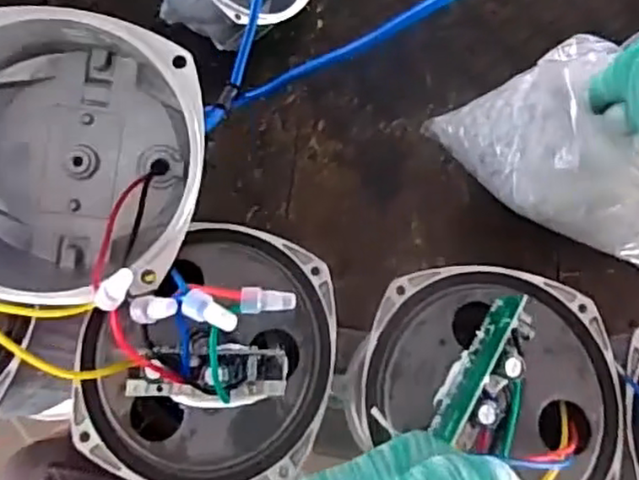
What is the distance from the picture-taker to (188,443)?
1.146 ft

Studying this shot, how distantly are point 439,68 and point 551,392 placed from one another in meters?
0.374

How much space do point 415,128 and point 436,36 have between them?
0.356 ft

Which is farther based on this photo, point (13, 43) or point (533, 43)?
point (533, 43)

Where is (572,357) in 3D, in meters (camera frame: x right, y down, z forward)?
(0.134, 0.060, 0.360)

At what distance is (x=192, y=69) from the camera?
0.996ft

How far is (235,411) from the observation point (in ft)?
1.152

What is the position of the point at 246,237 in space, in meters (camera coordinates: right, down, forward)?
(-0.040, -0.003, 0.373)

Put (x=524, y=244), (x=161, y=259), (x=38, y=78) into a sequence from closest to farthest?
(x=161, y=259), (x=38, y=78), (x=524, y=244)

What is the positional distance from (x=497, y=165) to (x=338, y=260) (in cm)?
16.4

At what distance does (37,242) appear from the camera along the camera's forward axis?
367 mm

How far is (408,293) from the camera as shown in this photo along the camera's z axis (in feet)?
1.207

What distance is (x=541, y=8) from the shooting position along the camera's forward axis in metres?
0.651

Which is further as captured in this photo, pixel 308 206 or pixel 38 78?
pixel 308 206

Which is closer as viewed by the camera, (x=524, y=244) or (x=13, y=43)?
(x=13, y=43)

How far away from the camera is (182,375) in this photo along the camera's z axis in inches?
12.54

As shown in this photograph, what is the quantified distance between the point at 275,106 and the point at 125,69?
27.4cm

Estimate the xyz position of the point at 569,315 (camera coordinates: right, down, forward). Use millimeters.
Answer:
(136, 39, 366)

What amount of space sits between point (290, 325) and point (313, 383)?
0.103 ft

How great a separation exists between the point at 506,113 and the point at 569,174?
9.9 centimetres

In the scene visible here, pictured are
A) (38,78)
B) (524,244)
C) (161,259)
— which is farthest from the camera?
(524,244)

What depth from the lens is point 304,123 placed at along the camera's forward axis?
62.8cm

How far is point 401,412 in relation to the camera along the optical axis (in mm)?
351
